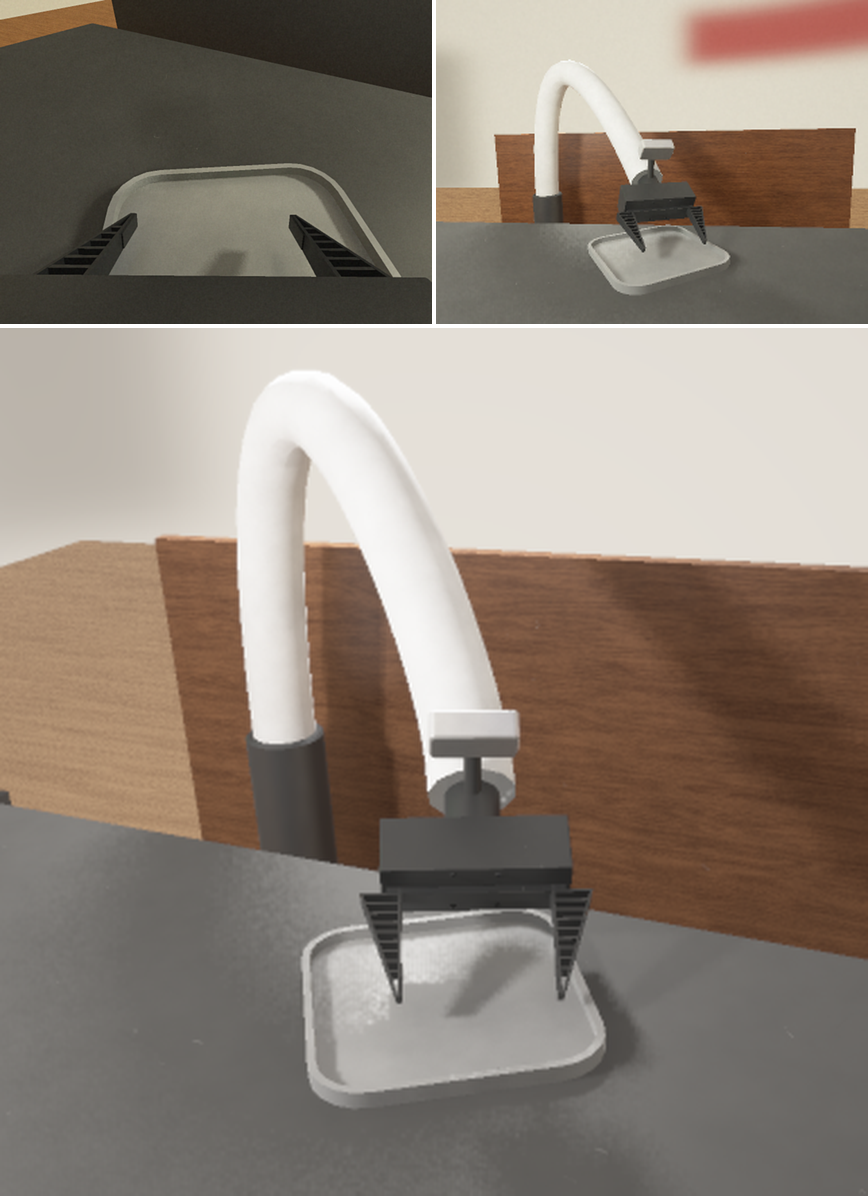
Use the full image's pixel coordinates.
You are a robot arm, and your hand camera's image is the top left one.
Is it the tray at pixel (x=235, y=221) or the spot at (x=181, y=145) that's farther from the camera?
the spot at (x=181, y=145)
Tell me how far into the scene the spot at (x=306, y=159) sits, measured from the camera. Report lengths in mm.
265 millimetres
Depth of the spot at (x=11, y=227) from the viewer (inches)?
7.3 inches
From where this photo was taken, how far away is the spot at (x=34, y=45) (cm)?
47.3 centimetres
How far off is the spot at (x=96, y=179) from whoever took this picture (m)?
0.227 metres
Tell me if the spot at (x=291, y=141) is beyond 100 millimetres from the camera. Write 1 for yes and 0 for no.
1
